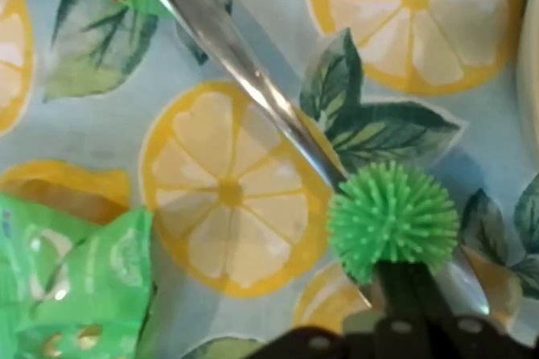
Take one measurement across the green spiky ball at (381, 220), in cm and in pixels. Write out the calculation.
Actual size ≈ 3.8 cm
Edges: (328, 231), (453, 206)
Size in pixels = sqrt((453 - 328)^2 + (231 - 206)^2) = 127 px
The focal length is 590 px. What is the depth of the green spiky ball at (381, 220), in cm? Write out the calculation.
Distance = focal length * actual size / size in pixels = 590 * 3.8 / 127 = 17.7 cm
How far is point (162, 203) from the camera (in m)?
0.222
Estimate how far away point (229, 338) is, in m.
0.227
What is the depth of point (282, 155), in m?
0.219
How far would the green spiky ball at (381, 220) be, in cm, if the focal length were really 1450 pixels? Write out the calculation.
Distance = focal length * actual size / size in pixels = 1450 * 3.8 / 127 = 43.4 cm
